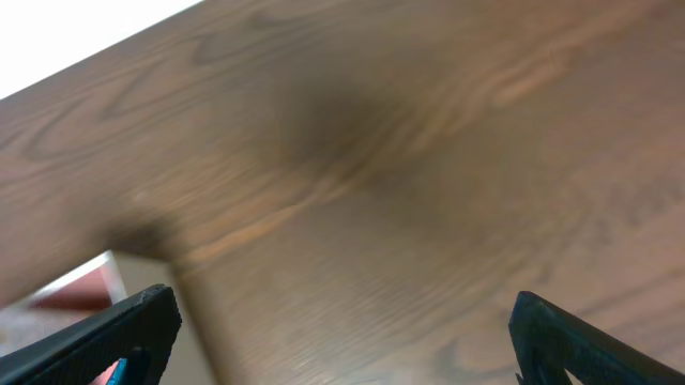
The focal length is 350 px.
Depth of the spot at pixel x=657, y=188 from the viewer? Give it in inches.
Approx. 13.8in
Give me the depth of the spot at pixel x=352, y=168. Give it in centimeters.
Approx. 38.8cm
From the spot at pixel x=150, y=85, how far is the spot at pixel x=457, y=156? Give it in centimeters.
Approx. 39.6cm
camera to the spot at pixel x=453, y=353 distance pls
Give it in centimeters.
Approx. 32.1cm
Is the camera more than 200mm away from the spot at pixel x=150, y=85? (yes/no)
Yes
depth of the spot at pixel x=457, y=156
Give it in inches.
Approx. 15.0in
